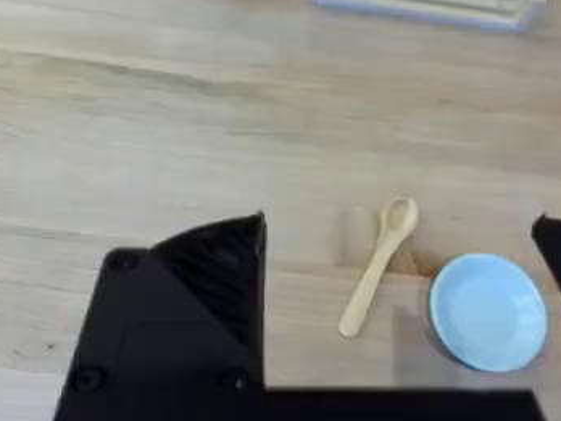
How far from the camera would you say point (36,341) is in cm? 36.7 cm
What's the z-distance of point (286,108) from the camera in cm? 44.6 cm
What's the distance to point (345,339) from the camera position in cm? 38.9 cm
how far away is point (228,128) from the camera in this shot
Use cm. 43.5 cm
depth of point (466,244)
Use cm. 42.2 cm
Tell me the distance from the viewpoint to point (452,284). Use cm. 40.4 cm
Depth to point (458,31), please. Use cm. 49.3 cm
